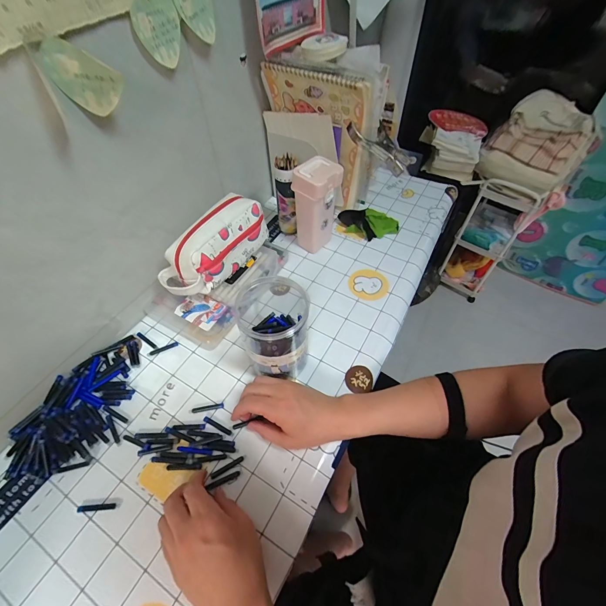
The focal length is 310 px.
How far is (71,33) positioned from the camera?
31.6cm

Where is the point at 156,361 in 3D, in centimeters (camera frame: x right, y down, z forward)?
(-24.7, 9.9, 51.6)

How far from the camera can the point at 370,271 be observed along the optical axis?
0.641 metres

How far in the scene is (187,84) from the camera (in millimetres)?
459

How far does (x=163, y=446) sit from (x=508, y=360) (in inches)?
61.12

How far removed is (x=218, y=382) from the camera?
19.52 inches

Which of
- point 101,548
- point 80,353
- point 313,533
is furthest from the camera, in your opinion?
point 313,533

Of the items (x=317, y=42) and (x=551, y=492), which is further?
(x=317, y=42)

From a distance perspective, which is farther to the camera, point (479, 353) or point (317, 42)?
point (479, 353)

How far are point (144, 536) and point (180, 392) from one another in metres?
0.183

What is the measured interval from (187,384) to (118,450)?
0.124 meters

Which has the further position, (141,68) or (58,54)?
(141,68)

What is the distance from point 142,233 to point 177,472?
0.368m

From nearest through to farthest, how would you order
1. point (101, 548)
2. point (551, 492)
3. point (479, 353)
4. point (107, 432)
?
point (551, 492) < point (101, 548) < point (107, 432) < point (479, 353)

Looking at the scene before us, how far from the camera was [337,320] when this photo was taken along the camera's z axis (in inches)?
22.45

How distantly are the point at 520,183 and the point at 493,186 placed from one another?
0.088 m

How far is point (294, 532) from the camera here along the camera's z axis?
384 millimetres

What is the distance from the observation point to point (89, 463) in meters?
0.424

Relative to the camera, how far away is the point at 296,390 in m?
0.423

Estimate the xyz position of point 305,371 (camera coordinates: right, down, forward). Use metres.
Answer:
(0.004, 0.115, 0.512)

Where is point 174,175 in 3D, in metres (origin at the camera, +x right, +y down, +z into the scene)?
(-0.217, -0.215, 0.517)

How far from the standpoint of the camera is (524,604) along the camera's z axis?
8.30 inches

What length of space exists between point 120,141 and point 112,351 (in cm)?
33.0
